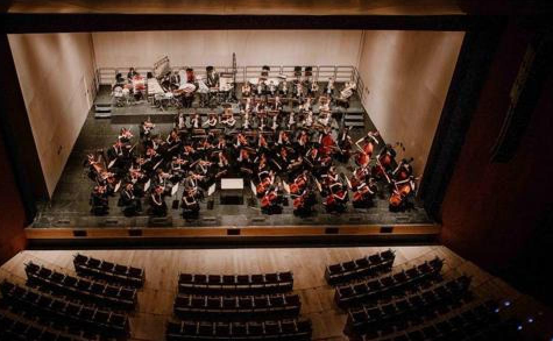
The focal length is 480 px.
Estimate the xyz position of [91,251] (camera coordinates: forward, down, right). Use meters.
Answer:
(9.70, 1.68, -3.87)

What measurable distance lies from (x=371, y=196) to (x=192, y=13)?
5703 millimetres

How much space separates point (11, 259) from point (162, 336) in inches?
147

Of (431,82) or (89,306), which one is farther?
(431,82)

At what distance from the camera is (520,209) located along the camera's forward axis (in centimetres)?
874

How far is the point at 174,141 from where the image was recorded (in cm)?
1145

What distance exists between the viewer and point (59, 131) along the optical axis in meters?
11.2

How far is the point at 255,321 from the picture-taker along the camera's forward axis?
8.43 meters

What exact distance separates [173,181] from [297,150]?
321 cm

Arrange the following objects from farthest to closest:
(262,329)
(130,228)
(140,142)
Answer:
(140,142), (130,228), (262,329)

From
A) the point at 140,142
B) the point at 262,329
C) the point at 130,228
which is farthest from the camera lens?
the point at 140,142

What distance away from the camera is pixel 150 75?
14.1 m

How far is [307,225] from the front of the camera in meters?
10.1

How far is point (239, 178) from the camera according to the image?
1133cm

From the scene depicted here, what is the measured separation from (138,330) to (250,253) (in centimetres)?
283

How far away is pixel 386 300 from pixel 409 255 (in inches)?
66.8

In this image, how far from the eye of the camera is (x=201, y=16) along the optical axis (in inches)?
325

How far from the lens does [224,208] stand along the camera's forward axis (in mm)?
10454

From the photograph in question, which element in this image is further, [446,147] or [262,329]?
[446,147]

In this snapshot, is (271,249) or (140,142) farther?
(140,142)

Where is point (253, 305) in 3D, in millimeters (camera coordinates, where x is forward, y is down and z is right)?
(8336, 2376, -407)

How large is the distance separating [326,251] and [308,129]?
3.83 metres

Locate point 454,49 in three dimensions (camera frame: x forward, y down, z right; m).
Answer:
(9.65, -2.37, 3.48)
